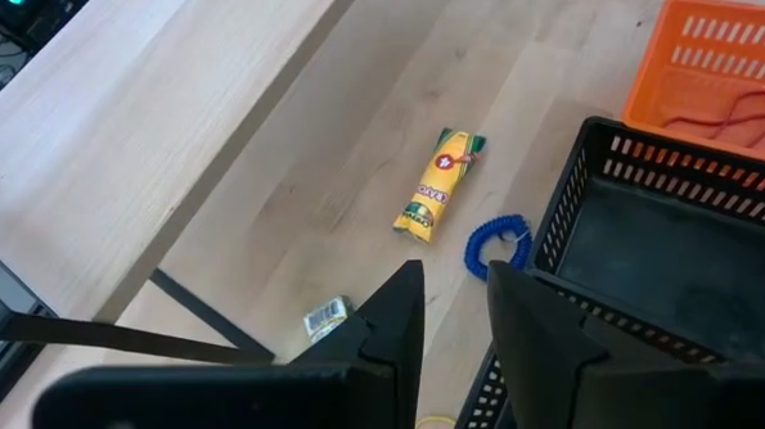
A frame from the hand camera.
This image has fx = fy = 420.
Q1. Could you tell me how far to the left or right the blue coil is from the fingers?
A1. Taken left-right from the claw, the blue coil is located 2.3 in to the right.

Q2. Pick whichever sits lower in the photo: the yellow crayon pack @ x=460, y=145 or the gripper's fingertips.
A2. In the photo, the gripper's fingertips appear lower than the yellow crayon pack @ x=460, y=145.

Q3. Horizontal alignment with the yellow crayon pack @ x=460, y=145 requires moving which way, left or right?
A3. For alignment with the yellow crayon pack, the direction of travel is right.

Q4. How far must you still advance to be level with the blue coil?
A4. Along the tool axis, the blue coil sits beyond the tool tip by 7.0 in.

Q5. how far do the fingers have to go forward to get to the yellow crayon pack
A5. Along the tool axis, the yellow crayon pack sits beyond the tool tip by 8.7 in.

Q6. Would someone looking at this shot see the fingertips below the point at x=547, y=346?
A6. No.

